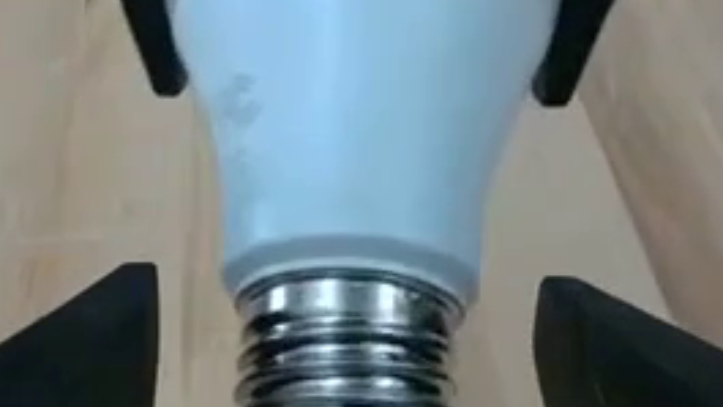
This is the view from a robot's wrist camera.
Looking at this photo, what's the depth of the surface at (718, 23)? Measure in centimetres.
Approximately 29.2 centimetres.

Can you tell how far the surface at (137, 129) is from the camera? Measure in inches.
Close to 12.8 inches.

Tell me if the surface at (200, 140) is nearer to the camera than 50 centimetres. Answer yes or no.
Yes

